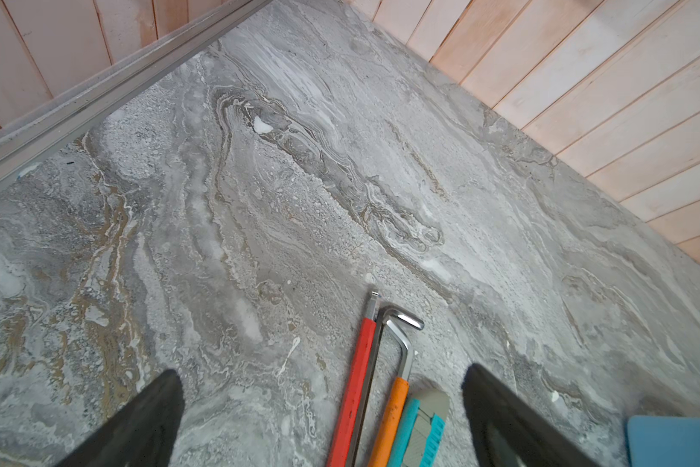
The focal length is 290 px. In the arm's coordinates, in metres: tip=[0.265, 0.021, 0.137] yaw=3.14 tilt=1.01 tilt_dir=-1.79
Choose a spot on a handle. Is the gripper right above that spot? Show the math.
Handle: pixel (385, 437)
Going straight down, the gripper lands at: (258, 388)
Error right in the picture ≈ 0.091 m
Error up in the picture ≈ -0.030 m
Picture right, in the arm's axes = (cos(yaw), sin(yaw)) = (cos(3.14), sin(3.14)) = (-1.000, 0.002)
Picture up, in the arm's axes = (-sin(yaw), cos(yaw)) = (-0.002, -1.000)
Move = error right × picture right + error up × picture up = 0.091 × (-1.000, 0.002) + (-0.030) × (-0.002, -1.000) = (-0.091, 0.030) m
Target = tip + move = (0.265, 0.021) + (-0.091, 0.030) = (0.174, 0.051) m
Length of the move = √((-0.091)² + 0.030²) = 0.096 m
Lined up (within 0.02 m)? 0.096 ≥ 0.02, so no
